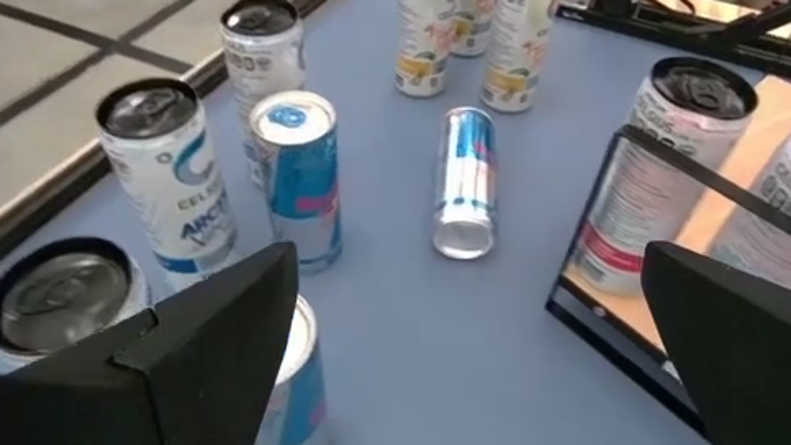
- How far must I translate sideways so my jaws align with the newest can at pixel (292, 118)?
- 0.091 m to the left
- Determine the axial distance between the fingertips and the newest can at pixel (292, 118).
- About 0.221 m
